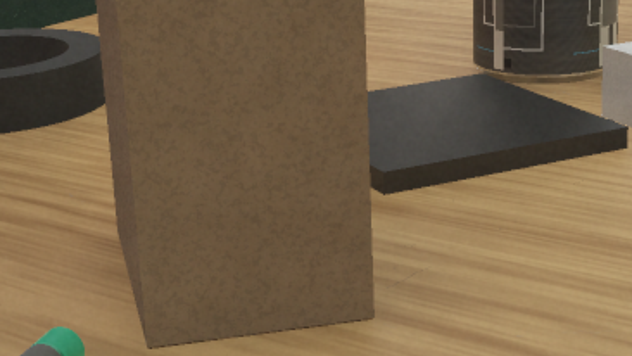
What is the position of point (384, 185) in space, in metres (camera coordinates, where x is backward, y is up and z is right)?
(-0.455, -0.003, 0.024)

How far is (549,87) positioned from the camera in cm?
58.7

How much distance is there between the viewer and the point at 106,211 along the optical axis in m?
0.452

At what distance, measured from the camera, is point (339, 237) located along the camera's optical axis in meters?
0.347

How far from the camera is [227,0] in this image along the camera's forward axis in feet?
1.055

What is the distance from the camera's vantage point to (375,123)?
51.2 cm

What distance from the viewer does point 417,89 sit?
0.561 meters

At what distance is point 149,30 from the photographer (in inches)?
12.57

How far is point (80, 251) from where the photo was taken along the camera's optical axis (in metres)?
0.416
